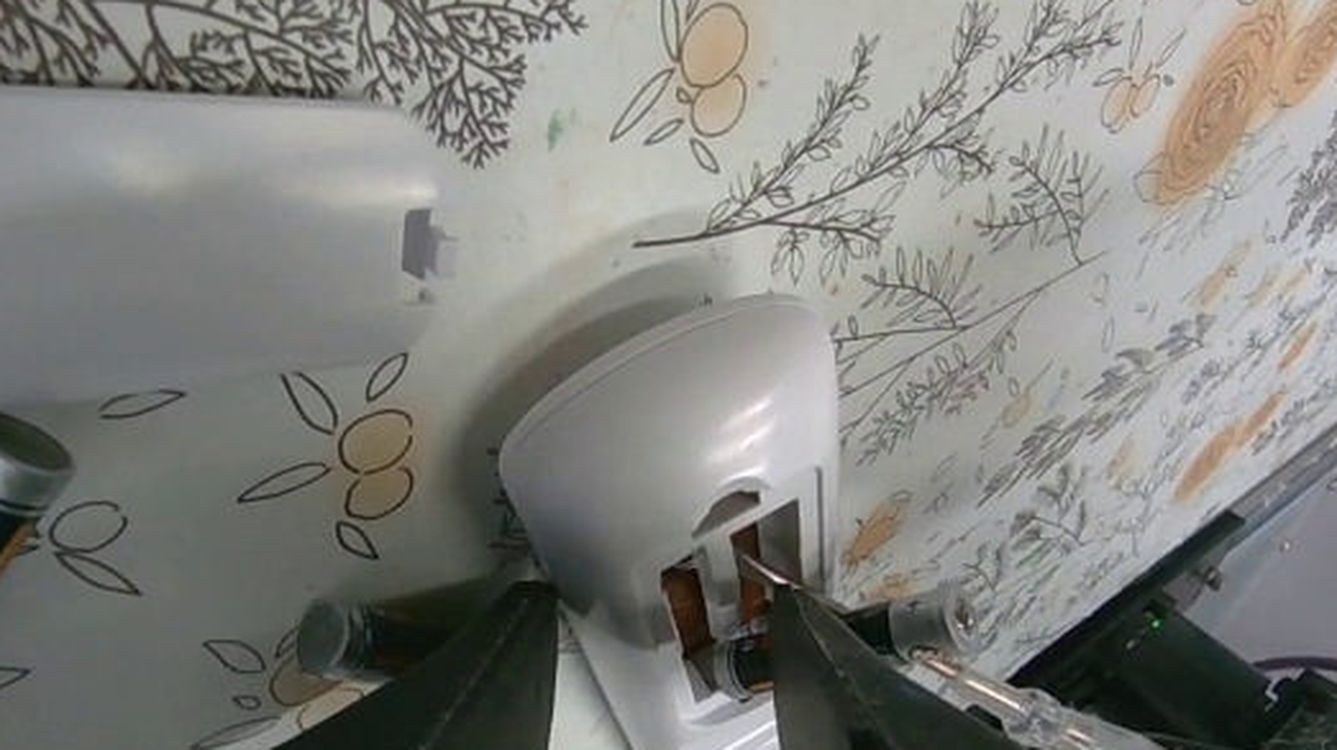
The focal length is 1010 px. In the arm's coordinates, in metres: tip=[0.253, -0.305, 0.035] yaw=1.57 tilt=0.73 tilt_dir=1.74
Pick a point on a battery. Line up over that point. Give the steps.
Battery: pixel (1, 474)
Spot straight below the gripper: (662, 606)
Gap right in the picture ≈ -0.064 m
Gap up in the picture ≈ 0.059 m
Picture right, in the arm's axes = (cos(yaw), sin(yaw)) = (cos(1.57), sin(1.57)) = (0.001, 1.000)
Picture up, in the arm's axes = (-sin(yaw), cos(yaw)) = (-1.000, 0.001)
Move = gap right × picture right + gap up × picture up = -0.064 × (0.001, 1.000) + 0.059 × (-1.000, 0.001) = (-0.059, -0.064) m
New position = tip + move = (0.253, -0.305) + (-0.059, -0.064) = (0.194, -0.369) m
Length of the move = √((-0.059)² + (-0.064)²) = 0.087 m
Lined up to begin with (within 0.02 m)? 0.087 ≥ 0.02, so no
